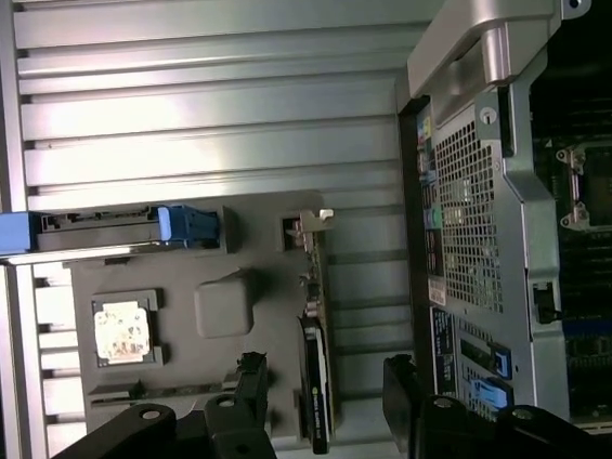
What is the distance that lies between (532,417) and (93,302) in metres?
0.337

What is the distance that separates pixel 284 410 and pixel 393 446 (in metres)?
0.101

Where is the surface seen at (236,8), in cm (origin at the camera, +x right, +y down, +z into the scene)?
(-6.0, -19.2, 37.2)

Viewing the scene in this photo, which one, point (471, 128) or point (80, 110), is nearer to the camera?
point (471, 128)

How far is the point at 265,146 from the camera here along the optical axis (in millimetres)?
371

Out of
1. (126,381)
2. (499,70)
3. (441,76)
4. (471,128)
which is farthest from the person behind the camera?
(126,381)

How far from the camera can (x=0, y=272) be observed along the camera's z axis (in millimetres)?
362

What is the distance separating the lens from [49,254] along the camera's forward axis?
21.4cm

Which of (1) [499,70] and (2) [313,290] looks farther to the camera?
(2) [313,290]

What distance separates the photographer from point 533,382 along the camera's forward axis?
7.98 inches

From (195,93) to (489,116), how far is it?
0.820 feet

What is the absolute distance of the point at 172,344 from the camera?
1.174ft

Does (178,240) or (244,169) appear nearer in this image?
(178,240)

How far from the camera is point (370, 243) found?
370mm

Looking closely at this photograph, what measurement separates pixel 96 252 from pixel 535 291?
21.8cm

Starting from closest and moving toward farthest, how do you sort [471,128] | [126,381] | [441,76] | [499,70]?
1. [499,70]
2. [471,128]
3. [441,76]
4. [126,381]

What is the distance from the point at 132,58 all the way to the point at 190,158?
10.1cm

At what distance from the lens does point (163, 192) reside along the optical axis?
1.210 feet

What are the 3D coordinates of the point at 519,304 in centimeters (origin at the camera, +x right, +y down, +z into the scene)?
(10.6, 3.8, 21.1)

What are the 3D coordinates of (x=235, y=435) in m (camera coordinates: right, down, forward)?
(-0.015, 0.044, 0.088)

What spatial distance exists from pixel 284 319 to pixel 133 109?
224 mm

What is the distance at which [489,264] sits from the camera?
243 mm

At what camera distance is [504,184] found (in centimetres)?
22.0
